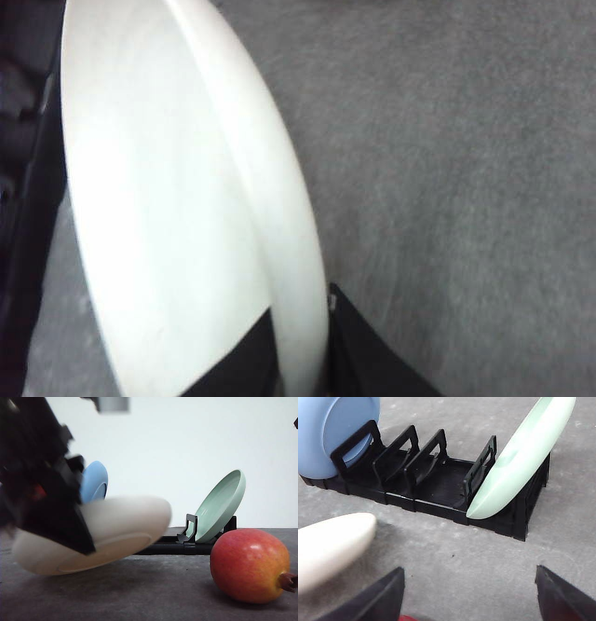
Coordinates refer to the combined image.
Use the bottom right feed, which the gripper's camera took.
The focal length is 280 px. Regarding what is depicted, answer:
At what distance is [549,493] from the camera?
39.8cm

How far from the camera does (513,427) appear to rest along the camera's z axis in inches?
20.87

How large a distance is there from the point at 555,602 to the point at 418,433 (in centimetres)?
52.0

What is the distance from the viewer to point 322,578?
32.4cm

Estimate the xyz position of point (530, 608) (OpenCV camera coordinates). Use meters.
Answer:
(0.088, 0.104, 0.294)

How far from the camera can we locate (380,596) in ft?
0.323

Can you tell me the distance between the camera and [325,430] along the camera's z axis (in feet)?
1.324

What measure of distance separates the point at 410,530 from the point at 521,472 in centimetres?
20.2

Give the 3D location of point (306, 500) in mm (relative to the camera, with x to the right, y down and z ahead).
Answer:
(-230, -13, 491)

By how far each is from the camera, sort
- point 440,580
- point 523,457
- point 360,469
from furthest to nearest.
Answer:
point 360,469
point 440,580
point 523,457

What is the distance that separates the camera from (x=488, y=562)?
0.341 meters

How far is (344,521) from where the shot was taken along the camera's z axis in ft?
1.202

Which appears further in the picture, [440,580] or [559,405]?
[440,580]

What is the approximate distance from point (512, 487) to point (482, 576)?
0.122 meters

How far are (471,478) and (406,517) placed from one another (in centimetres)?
12.4

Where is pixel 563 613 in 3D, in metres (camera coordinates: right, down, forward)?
(0.039, 0.035, 0.092)

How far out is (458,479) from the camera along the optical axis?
1.480ft

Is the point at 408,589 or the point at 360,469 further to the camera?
the point at 360,469

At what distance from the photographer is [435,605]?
31.8 cm

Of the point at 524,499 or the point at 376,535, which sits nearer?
the point at 524,499

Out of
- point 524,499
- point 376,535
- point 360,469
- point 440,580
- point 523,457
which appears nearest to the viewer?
point 523,457

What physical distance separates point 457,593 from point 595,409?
1.434 ft

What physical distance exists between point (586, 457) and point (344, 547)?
37.1 centimetres
